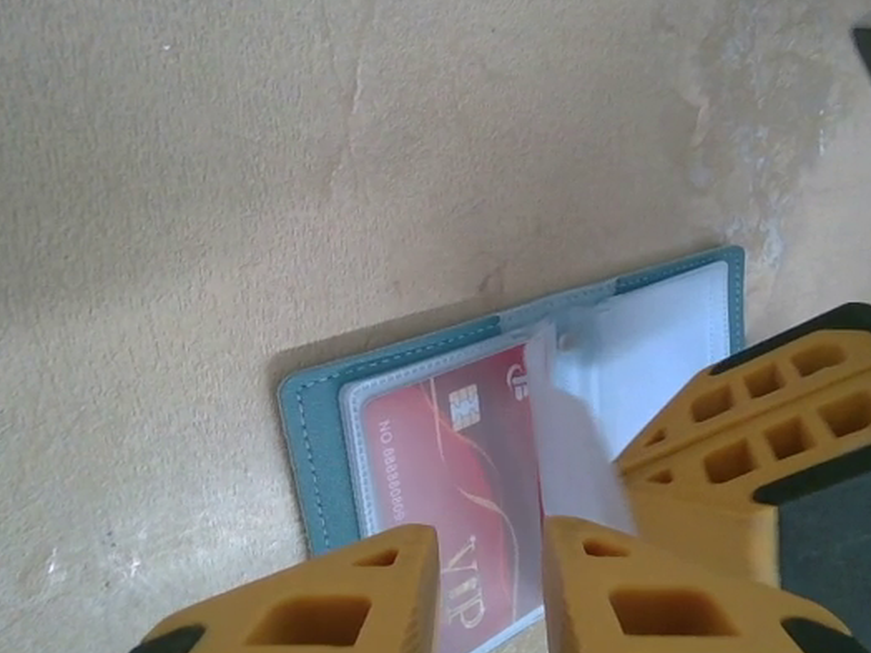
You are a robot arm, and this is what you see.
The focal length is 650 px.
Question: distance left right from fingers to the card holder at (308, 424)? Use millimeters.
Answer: Left 40 millimeters.

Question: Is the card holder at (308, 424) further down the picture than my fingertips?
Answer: No.

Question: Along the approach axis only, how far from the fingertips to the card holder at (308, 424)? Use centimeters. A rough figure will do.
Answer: Approximately 5 centimeters.

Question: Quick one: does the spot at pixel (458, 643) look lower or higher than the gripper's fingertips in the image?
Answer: Lower.

